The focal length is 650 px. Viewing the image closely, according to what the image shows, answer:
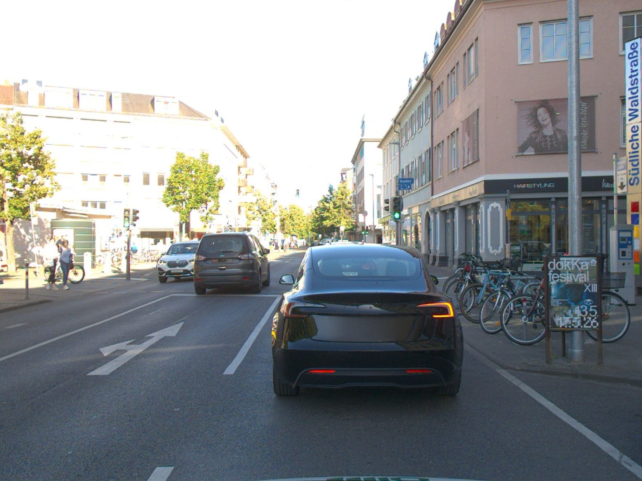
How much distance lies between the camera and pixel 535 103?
2586 cm

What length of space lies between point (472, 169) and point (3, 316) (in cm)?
2035

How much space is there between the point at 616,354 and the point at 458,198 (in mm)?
23589

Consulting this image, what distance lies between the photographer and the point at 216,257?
57.9 feet

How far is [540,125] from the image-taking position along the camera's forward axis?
25795 millimetres

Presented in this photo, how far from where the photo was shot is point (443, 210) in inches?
1437

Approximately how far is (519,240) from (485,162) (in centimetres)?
532

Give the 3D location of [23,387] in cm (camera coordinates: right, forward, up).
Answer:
(-315, 699, -149)

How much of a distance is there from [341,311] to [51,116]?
79.5m

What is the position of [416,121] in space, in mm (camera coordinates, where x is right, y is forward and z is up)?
(6715, 45232, 7955)

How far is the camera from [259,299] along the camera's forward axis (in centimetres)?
1660

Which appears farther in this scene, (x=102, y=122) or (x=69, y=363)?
(x=102, y=122)

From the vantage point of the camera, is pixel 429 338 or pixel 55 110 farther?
pixel 55 110

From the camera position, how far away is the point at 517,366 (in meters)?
7.71

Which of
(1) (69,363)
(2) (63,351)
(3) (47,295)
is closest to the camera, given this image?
(1) (69,363)

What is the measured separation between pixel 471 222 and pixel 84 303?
19.7m

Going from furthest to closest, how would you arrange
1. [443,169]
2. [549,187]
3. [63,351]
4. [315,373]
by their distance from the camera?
[443,169] → [549,187] → [63,351] → [315,373]

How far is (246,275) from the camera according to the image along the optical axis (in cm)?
1782

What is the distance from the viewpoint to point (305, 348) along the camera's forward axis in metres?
5.58

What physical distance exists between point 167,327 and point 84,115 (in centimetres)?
7350

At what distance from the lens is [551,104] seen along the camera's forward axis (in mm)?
25666

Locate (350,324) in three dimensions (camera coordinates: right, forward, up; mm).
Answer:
(252, 5592, -693)
